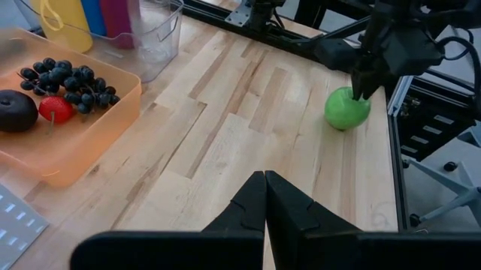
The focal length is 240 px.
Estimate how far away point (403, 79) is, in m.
0.548
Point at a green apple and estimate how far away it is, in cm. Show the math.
Pixel: (346, 112)
Edges: (328, 97), (362, 121)
Span in the image = sqrt((362 - 328)**2 + (121 - 97)**2) = 42 px
Physical span ~ 7.6 cm
Distance from the camera = focal length * physical span / span in the image = 240 * 7.6 / 42 = 43.4 cm
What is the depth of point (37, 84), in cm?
38.7
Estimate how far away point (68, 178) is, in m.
0.308
